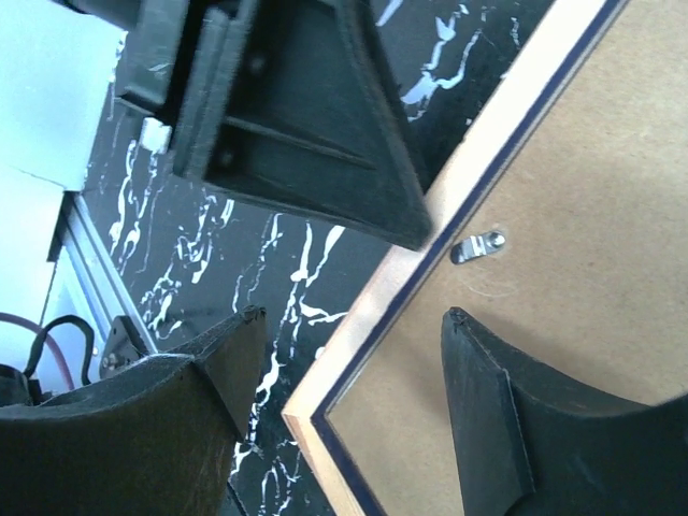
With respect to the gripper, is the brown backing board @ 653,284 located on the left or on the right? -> Right.
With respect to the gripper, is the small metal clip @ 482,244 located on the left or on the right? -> Right.
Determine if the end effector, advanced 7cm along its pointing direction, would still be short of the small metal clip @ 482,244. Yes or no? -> No.
